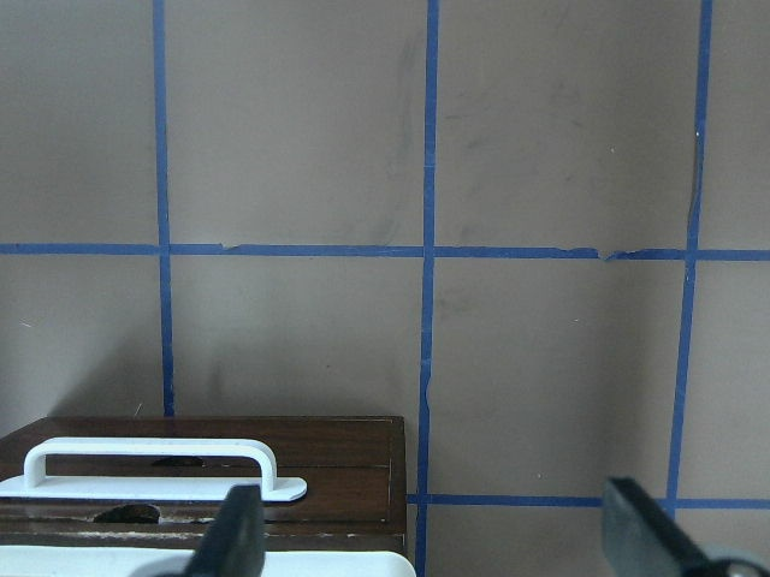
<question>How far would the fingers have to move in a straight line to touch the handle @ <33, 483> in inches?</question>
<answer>13.3 inches</answer>
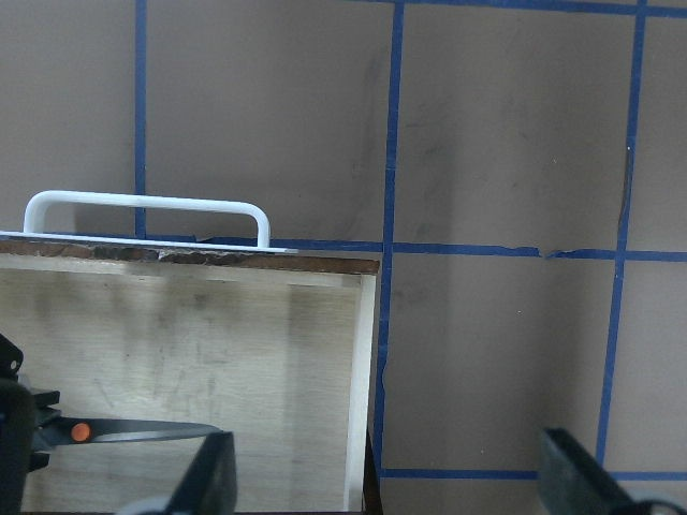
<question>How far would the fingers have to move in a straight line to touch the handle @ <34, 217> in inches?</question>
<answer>11.9 inches</answer>
